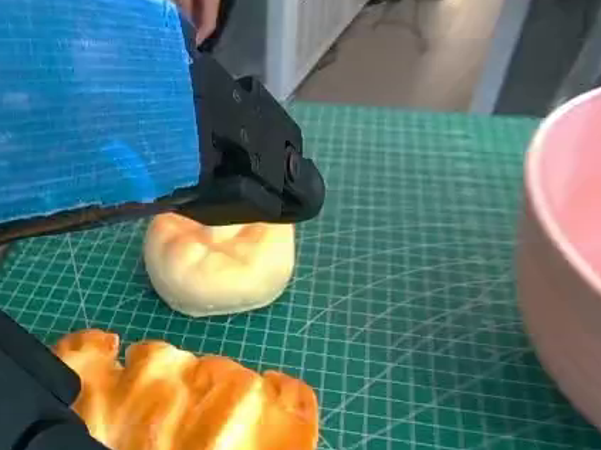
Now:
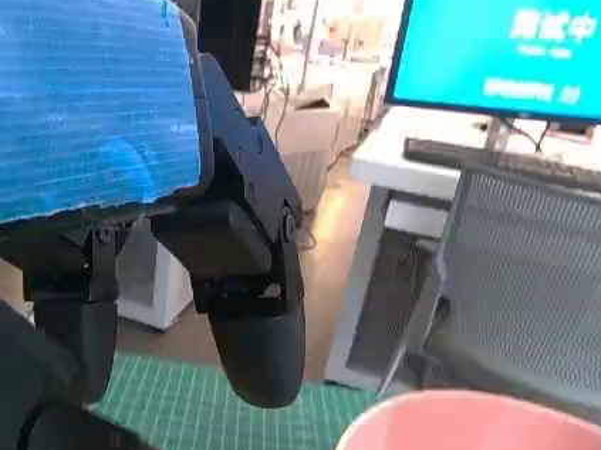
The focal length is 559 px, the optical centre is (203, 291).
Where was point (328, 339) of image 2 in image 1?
[466, 101]
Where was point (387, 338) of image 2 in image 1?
[540, 90]
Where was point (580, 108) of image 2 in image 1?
out of view
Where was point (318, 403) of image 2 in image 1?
[479, 135]
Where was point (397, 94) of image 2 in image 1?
out of view
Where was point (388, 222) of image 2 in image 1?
out of view
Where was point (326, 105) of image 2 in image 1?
out of view
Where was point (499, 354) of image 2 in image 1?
out of view
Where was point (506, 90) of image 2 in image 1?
out of view
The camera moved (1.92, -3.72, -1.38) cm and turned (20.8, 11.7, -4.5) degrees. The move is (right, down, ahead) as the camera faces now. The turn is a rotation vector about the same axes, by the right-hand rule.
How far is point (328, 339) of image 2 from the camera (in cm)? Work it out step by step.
In image 1: (466, 101)
Lens distortion: small
Without the rotation = (466, 101) rotated by (-20.8, -11.7, 4.5) degrees = (333, 331)
Disparity in y = 331 - 339 = -8 px, too small to triangulate
Depth ≈ 204.2 cm
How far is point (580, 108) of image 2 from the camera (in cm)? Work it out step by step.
In image 1: out of view, so can't triangulate
Depth ≈ 120.0 cm
